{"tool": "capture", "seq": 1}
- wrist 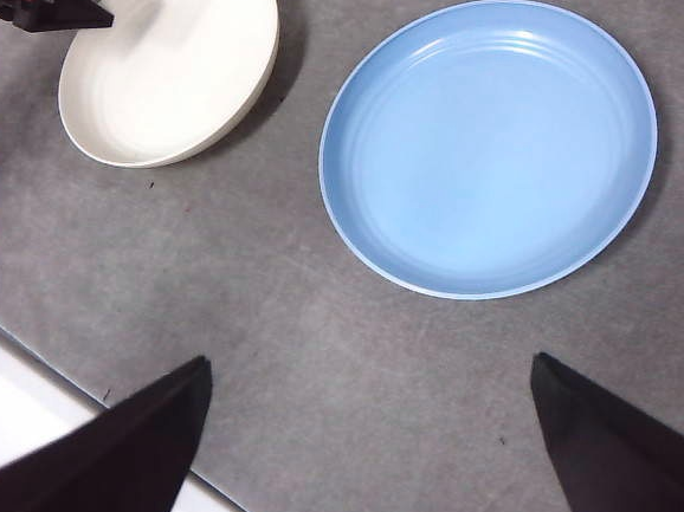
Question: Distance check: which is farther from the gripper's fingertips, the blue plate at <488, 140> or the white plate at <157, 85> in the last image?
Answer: the white plate

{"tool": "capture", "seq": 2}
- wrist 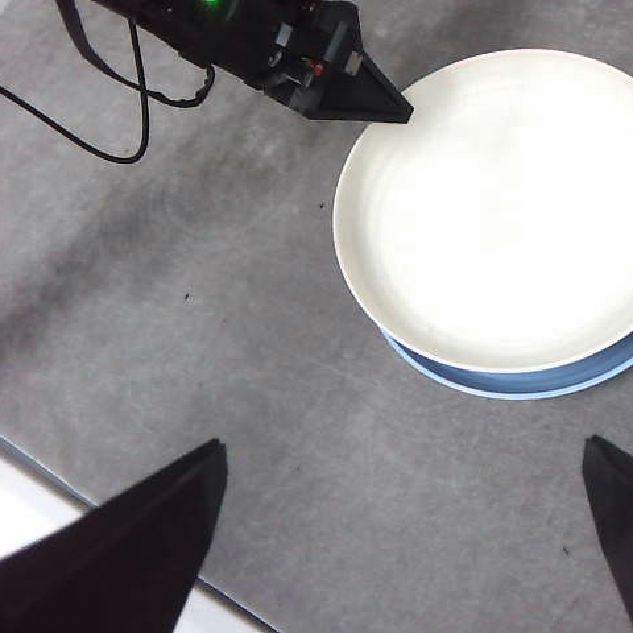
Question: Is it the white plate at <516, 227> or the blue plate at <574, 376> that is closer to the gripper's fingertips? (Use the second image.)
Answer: the blue plate

